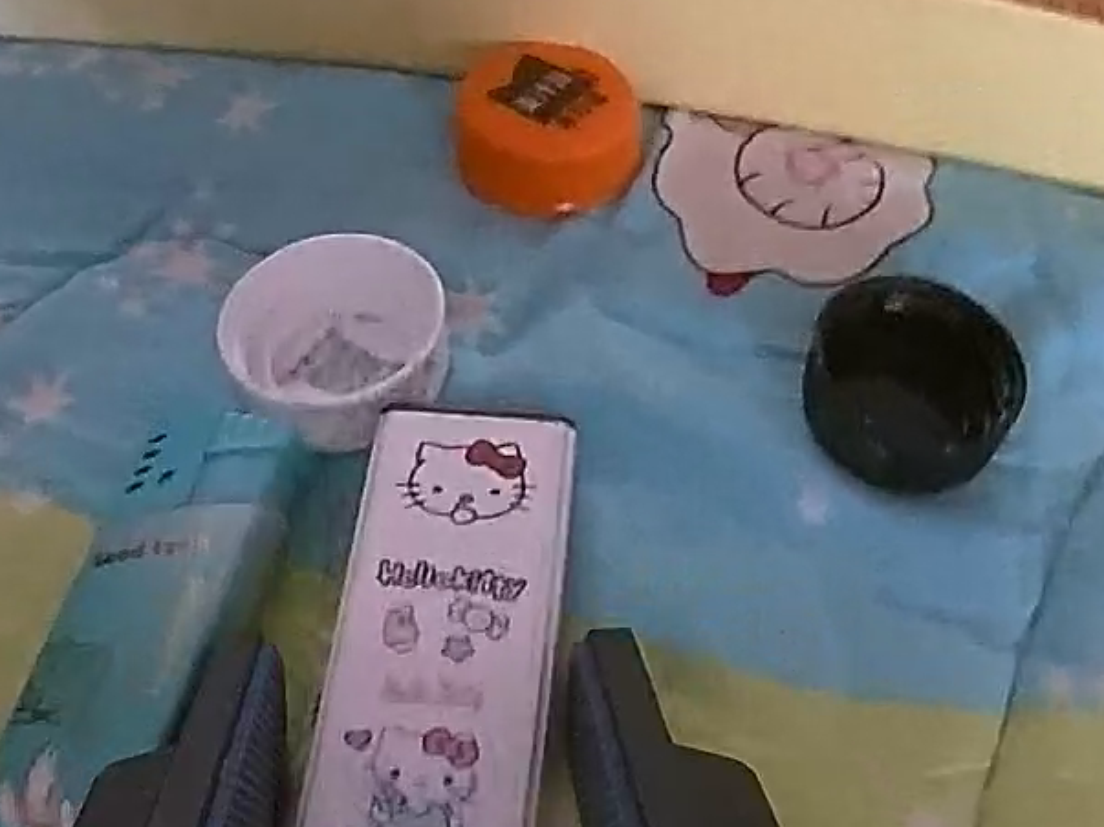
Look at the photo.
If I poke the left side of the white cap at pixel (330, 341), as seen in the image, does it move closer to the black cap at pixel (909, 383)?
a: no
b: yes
b
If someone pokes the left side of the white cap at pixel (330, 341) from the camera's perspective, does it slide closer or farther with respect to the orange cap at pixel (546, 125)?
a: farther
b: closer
b
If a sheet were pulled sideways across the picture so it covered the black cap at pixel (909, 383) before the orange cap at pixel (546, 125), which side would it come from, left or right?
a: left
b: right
b
